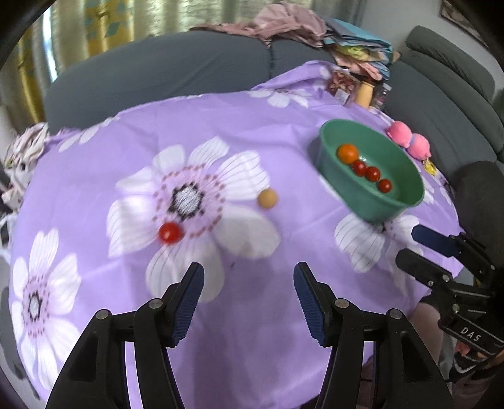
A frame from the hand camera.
- So that the arms' paths don't cross, which object should the left-hand arm in the image handle, the tan round fruit at (268, 198) or the red tomato at (170, 232)?
= the red tomato
- In a mirror-image copy of this picture, where would the tan round fruit at (268, 198) be relative to the red tomato at (170, 232): right or left?
= left
